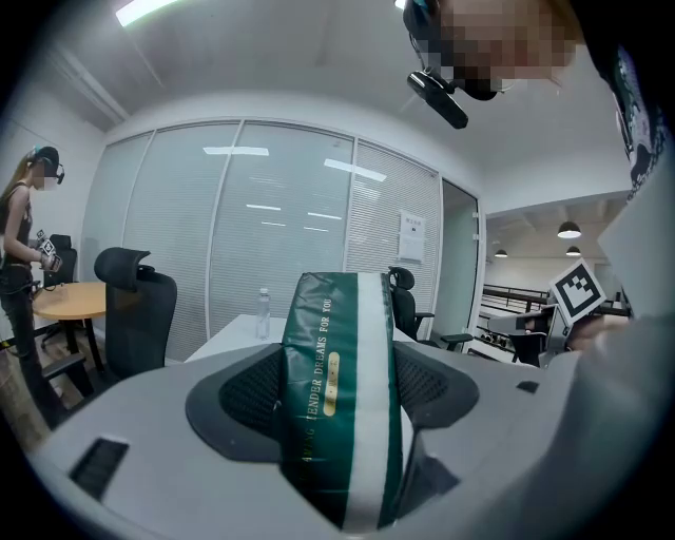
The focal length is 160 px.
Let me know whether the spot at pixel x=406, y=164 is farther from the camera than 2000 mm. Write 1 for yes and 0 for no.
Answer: 0
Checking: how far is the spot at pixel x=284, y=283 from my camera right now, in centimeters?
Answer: 120.4
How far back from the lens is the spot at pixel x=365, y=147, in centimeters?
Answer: 132.1
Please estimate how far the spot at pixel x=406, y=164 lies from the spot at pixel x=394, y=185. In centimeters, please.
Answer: 34.9
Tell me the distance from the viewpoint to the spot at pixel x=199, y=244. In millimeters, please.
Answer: 1026
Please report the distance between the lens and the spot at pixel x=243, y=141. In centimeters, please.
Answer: 105.2
